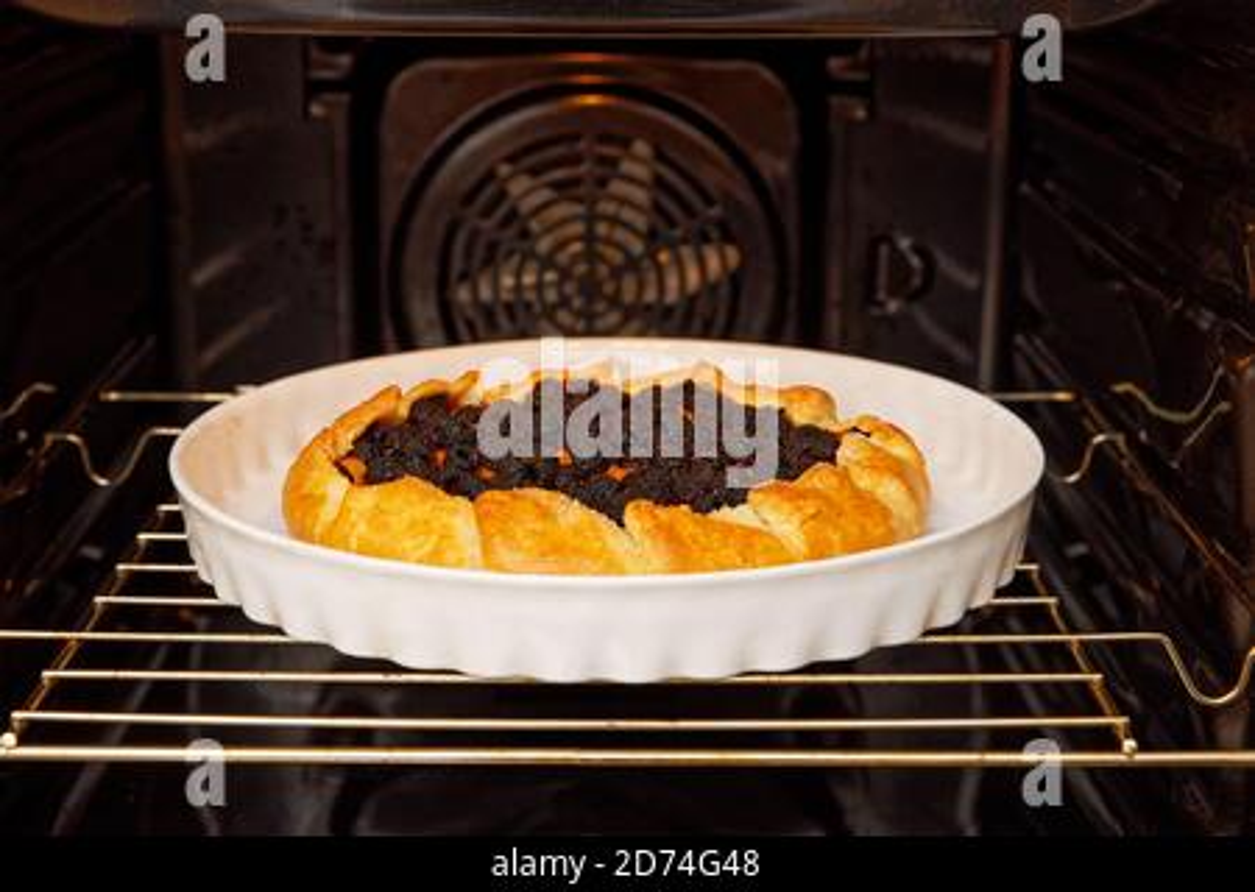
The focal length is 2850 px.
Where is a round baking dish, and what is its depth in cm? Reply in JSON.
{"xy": [606, 609], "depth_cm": 95.1}
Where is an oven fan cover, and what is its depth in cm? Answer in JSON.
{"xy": [587, 229], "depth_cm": 131.4}
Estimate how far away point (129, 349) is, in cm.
128.8
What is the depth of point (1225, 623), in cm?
106.2
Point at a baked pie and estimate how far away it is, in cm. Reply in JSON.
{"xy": [614, 483], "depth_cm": 105.1}
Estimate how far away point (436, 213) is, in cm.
130.4
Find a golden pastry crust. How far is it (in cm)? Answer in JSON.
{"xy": [595, 539], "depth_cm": 99.7}
